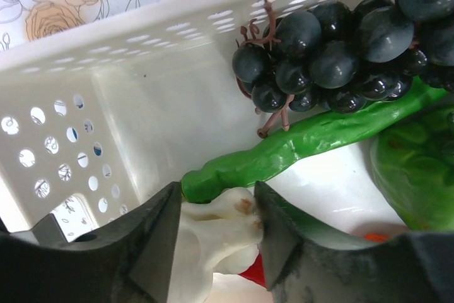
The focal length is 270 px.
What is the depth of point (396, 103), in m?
0.139
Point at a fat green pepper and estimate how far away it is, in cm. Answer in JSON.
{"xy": [434, 170], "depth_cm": 12.1}
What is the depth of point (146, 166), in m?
0.186
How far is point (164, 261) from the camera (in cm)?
10.6
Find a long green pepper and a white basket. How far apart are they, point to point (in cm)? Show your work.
Long green pepper: at (284, 148), depth ≈ 15.6 cm
White basket: at (43, 82), depth ≈ 12.6 cm
Offset in the image plane ≈ 12.2 cm
Depth offset = 15.6 - 12.6 = 3.0 cm
Distance = √(offset in the image plane² + depth offset²) = √(12.2² + 3.0²) = 12.6 cm
